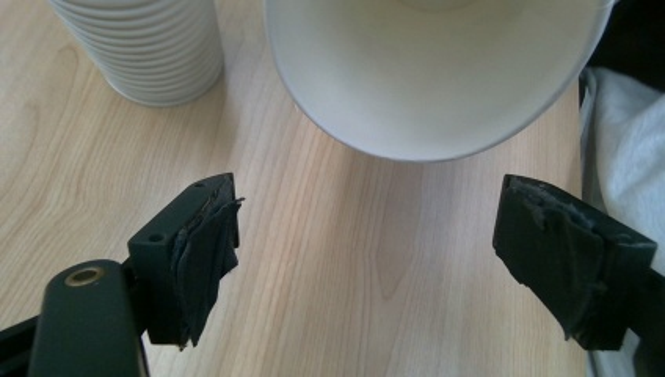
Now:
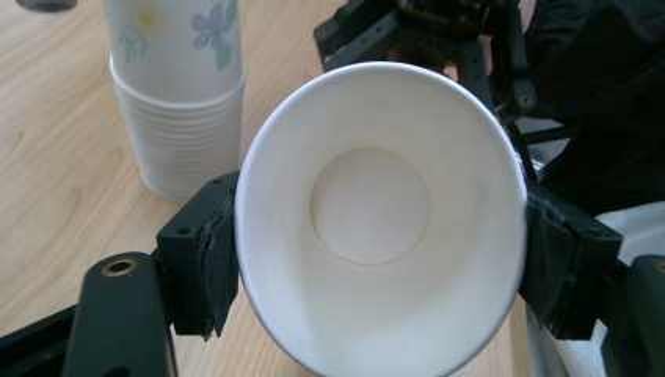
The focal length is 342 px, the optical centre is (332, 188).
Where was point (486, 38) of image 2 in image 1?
out of view
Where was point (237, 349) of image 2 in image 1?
[252, 268]
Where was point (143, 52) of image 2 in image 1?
out of view
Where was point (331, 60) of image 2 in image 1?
out of view
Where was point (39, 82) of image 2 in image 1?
out of view
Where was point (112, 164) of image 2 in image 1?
[66, 66]
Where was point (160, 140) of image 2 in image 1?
[98, 23]
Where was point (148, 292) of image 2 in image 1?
on the gripper
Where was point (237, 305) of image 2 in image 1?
[246, 221]
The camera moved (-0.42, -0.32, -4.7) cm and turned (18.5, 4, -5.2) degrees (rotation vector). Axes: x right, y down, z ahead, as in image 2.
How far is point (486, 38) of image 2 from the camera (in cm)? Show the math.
Same point in image 1: out of view, so can't triangulate
Depth: about 18.5 cm
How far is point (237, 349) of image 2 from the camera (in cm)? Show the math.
Same point in image 1: (252, 268)
Lens distortion: small
Corrected for the turn = (252, 268) rotated by (-18.5, -4, 5.2) degrees = (199, 392)
Disparity in y = 392 - 349 = 43 px
Pixels from centre = 392 - 188 = 204 px
Depth = (focal length * move down - pixels from centre * move ahead) / disparity = (342 * (-0.32) - 204 * (-4.7)) / 43 = (-109.44 - (-958.8)) / 43 = 849.36 / 43 = 19.8 cm
